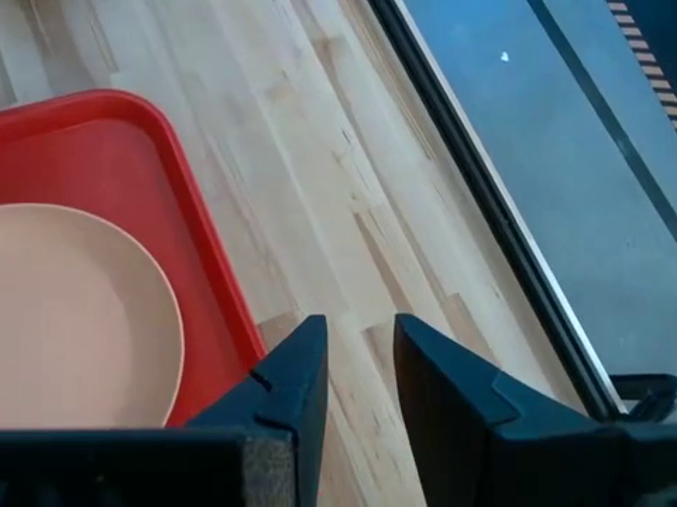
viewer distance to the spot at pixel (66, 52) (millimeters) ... 457
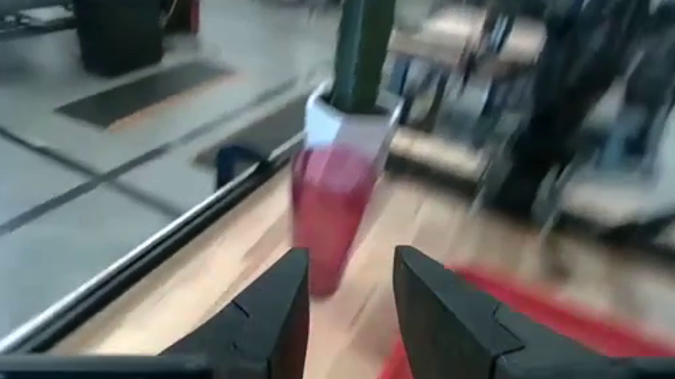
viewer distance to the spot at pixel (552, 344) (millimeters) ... 63
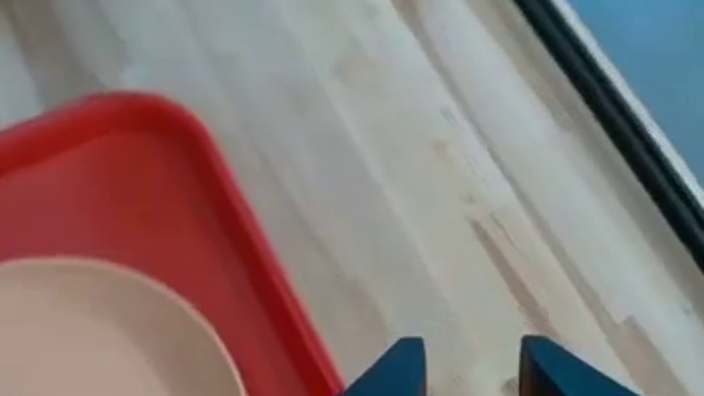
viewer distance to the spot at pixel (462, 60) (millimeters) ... 532
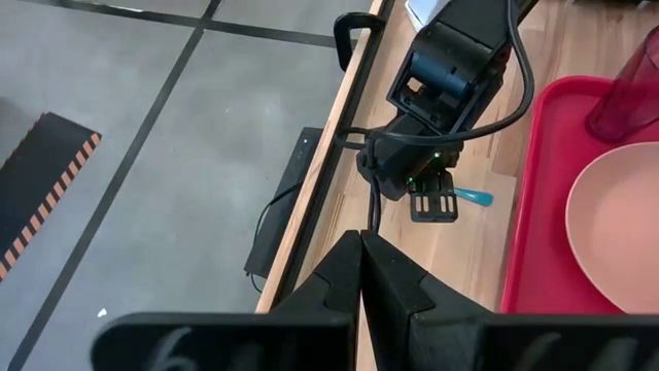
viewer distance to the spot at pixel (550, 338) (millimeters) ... 36
